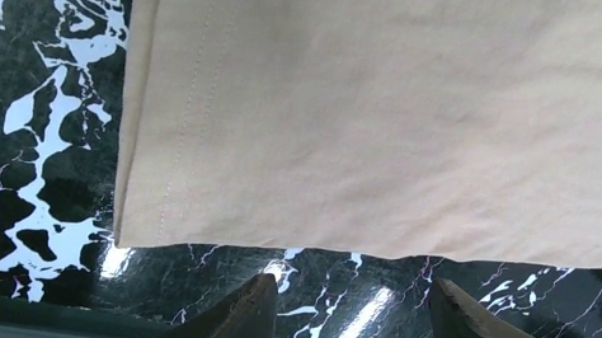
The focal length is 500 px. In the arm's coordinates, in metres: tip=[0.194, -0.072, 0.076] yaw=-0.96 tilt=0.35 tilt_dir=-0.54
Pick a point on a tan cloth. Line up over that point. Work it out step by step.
Tan cloth: pixel (460, 85)
Spot straight below the gripper: (300, 164)
Offset right in the image ≈ 0.065 m
Offset up in the image ≈ 0.025 m
Image right, in the arm's axes = (cos(yaw), sin(yaw)) = (cos(-0.96), sin(-0.96)) = (0.574, -0.819)
Image up, in the arm's axes = (-sin(yaw), cos(yaw)) = (0.819, 0.574)
Move = offset right × image right + offset up × image up = 0.065 × (0.574, -0.819) + 0.025 × (0.819, 0.574) = (0.058, -0.039) m
Target = tip + move = (0.194, -0.072) + (0.058, -0.039) = (0.252, -0.111) m
Length of the move = √(0.058² + (-0.039)²) = 0.070 m
Lined up before moving (within 0.02 m)? 0.070 ≥ 0.02, so no
